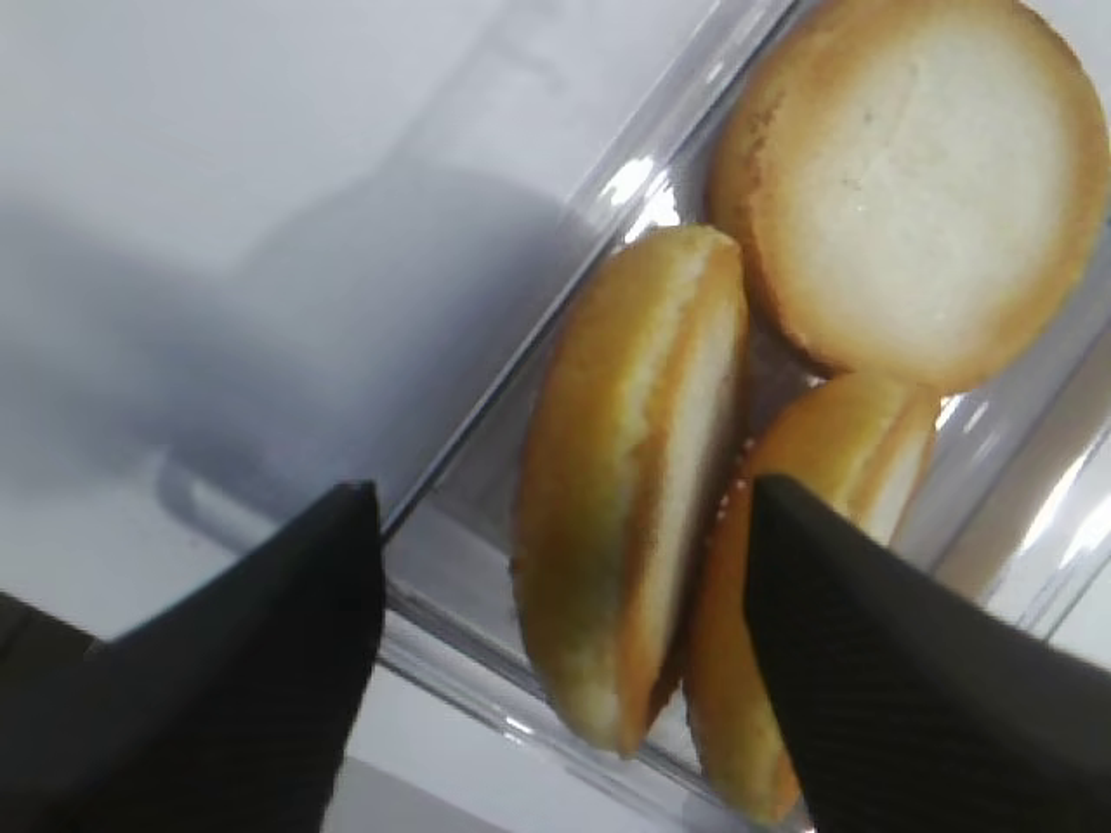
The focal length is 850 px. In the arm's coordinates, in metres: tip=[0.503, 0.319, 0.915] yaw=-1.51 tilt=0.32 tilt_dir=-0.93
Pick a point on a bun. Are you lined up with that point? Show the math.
Bun: at (631, 432)
Where the gripper would land: (556, 562)
Error right in the image: about 0.011 m
Error up in the image: about 0.019 m
Image right, in the arm's axes = (cos(yaw), sin(yaw)) = (cos(-1.51), sin(-1.51)) = (0.061, -0.998)
Image up, in the arm's axes = (-sin(yaw), cos(yaw)) = (0.998, 0.061)
Move = error right * image right + error up * image up = 0.011 * (0.061, -0.998) + 0.019 * (0.998, 0.061) = (0.020, -0.010) m
Target = tip + move = (0.503, 0.319) + (0.020, -0.010) = (0.523, 0.309) m
Length of the move = sqrt(0.020^2 + (-0.010)^2) = 0.022 m
Lined up (within 0.02 m)? 0.022 >= 0.02, so no
